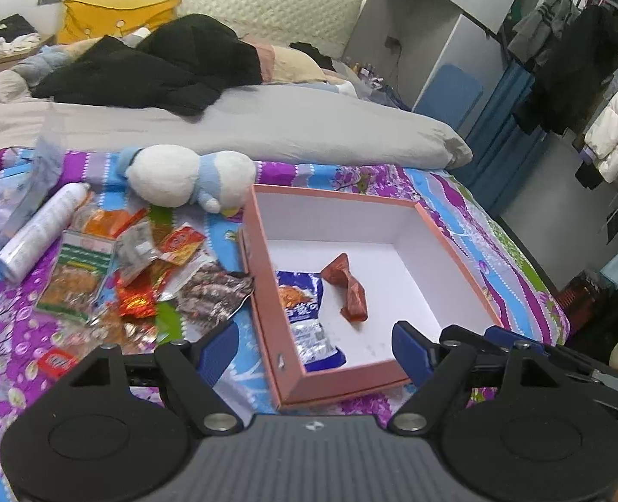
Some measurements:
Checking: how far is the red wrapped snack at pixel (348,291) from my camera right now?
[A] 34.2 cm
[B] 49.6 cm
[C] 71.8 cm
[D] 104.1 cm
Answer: B
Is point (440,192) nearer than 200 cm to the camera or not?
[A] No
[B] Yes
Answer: B
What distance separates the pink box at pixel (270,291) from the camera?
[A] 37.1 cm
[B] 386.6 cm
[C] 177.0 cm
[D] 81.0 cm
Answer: A
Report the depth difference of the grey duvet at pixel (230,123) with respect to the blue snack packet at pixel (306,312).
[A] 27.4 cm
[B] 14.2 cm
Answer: A
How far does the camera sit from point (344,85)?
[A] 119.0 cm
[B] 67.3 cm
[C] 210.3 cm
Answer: A
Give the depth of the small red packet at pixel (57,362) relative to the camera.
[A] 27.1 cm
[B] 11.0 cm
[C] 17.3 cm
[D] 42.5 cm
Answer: A
